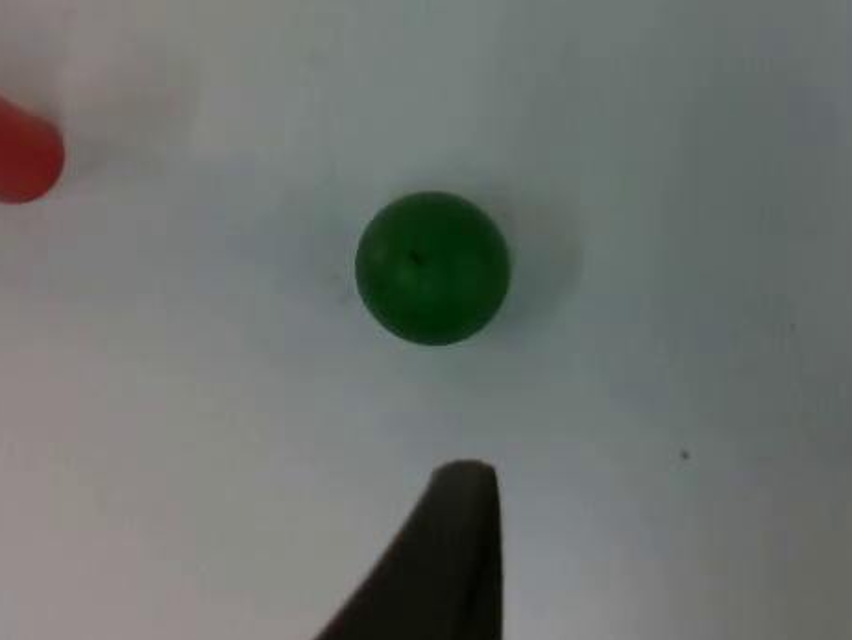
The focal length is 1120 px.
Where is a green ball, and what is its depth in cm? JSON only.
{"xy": [433, 256], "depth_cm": 31.3}
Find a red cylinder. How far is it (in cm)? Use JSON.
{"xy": [10, 150], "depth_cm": 32.9}
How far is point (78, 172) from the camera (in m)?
0.362
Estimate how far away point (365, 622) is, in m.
0.083
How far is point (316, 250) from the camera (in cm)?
35.4
